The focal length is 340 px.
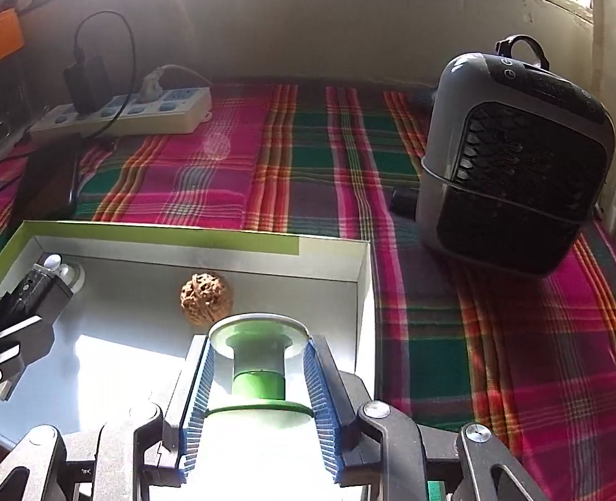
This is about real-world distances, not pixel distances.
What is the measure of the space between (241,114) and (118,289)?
0.809 feet

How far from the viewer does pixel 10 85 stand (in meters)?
0.347

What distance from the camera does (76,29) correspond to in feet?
1.149

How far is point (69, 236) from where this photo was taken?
19.0cm

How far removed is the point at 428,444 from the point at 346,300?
12.1cm

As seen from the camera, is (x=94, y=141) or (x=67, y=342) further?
(x=94, y=141)

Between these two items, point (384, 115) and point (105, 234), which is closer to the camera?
point (105, 234)

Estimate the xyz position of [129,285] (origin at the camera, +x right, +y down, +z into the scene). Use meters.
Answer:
(-0.110, 0.022, 0.191)

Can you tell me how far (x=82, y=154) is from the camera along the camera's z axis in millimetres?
303

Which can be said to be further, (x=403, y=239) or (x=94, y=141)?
(x=94, y=141)

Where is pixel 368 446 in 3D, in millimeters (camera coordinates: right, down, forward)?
(16, 46, 71)

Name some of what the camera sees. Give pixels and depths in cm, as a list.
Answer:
- green spool [257, 364]: 9.8 cm
- walnut [204, 295]: 16.4 cm

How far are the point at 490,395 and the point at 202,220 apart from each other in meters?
0.217

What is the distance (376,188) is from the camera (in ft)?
0.881

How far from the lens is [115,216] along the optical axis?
9.24 inches

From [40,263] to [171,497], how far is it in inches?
7.57

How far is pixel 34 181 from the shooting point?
0.259 m

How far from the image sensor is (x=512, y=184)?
0.161 meters
